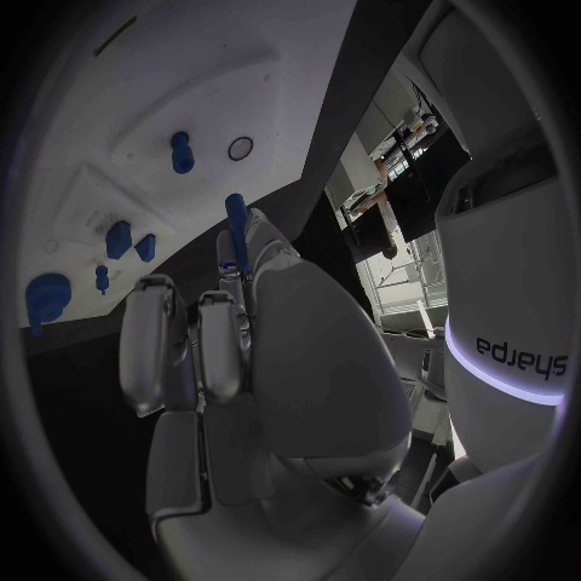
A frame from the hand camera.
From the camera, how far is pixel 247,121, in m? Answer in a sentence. Pixel 247,121 is at a depth of 0.092m.
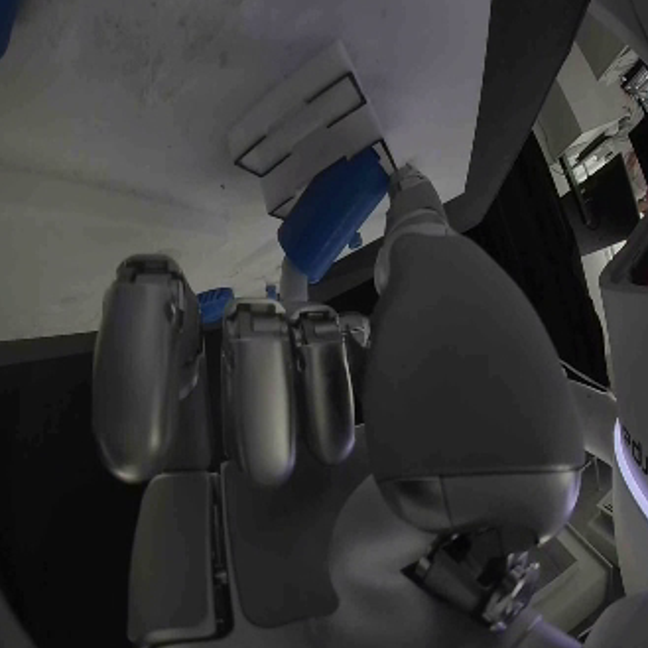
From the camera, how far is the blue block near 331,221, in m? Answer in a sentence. The blue block near 331,221 is at a depth of 0.118m.
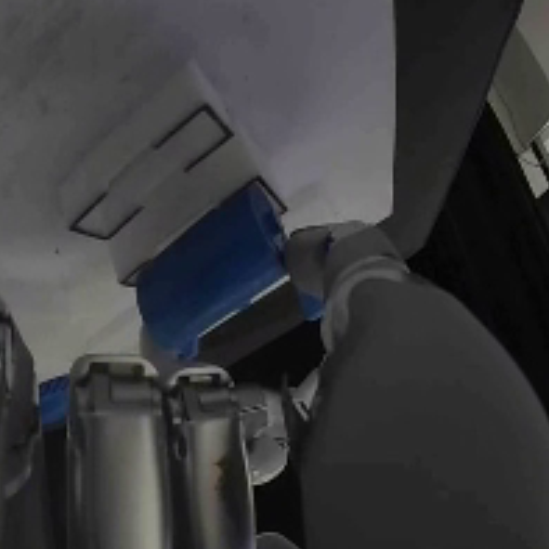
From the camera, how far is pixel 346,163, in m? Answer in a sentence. Pixel 346,163 is at a depth of 0.206m.
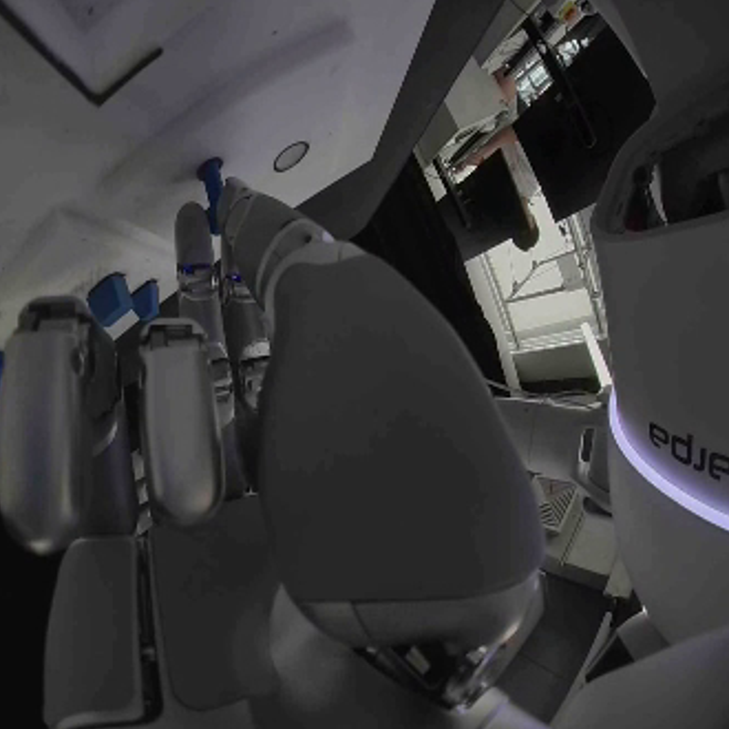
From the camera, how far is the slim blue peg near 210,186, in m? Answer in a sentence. The slim blue peg near 210,186 is at a depth of 0.101m.
